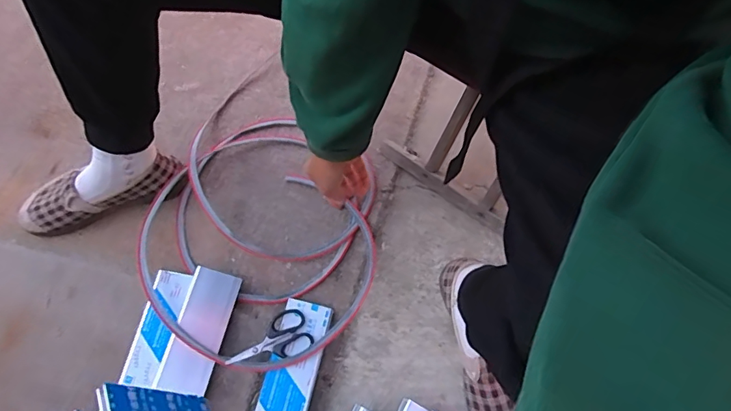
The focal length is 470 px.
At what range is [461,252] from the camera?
720 millimetres

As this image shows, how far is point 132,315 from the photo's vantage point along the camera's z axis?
682 millimetres

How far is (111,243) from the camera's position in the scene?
741 millimetres

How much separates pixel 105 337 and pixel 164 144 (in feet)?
1.11

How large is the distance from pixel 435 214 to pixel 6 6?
40.22 inches

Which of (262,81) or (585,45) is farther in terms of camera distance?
(262,81)

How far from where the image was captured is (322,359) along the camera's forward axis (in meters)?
0.66

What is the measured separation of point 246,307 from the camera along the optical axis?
686 millimetres

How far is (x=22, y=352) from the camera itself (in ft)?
2.24

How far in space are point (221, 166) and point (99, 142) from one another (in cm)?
19.8

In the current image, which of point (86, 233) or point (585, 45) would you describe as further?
point (86, 233)

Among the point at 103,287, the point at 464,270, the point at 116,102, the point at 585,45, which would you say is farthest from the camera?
the point at 103,287

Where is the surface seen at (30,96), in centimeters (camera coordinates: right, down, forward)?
(-63.3, -20.6, 89.7)

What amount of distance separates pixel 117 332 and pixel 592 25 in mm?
687

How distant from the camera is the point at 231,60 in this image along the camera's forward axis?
2.914ft

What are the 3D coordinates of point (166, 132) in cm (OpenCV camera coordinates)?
(-35.4, -12.9, 84.5)

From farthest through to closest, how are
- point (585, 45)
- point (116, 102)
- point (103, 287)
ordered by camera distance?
point (103, 287)
point (116, 102)
point (585, 45)

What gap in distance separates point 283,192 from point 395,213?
0.19 m

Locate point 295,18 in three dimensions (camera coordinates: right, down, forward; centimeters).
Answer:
(-5.8, -15.6, 39.6)

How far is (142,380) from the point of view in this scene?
2.083ft

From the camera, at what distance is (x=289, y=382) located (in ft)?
2.06

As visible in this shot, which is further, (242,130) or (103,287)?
(242,130)

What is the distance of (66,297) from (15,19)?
2.214ft
